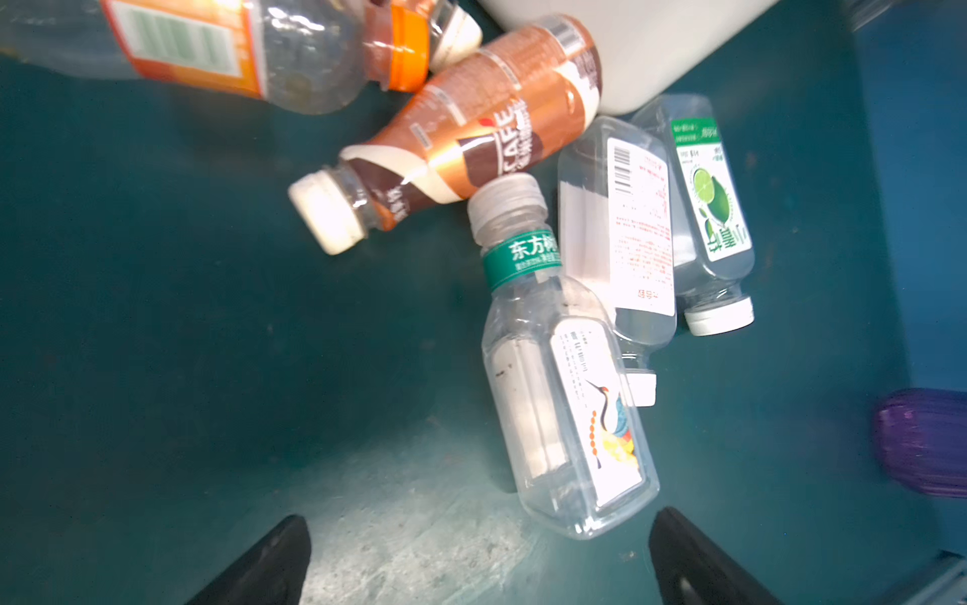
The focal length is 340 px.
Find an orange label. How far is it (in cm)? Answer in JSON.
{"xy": [186, 41], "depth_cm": 11.2}
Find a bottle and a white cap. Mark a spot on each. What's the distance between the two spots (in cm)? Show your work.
Bottle: pixel (585, 477), depth ≈ 14.6 cm
White cap: pixel (317, 196), depth ≈ 14.1 cm
Gap across the image ≈ 16.0 cm
Depth gap = 14.6 − 14.1 = 0.5 cm
Total distance = √(gap across the image² + depth gap²) = √(16.0² + 0.5²) = 16.0 cm
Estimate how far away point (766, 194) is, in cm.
33.9
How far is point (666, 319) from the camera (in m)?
0.20
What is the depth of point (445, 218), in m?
0.20
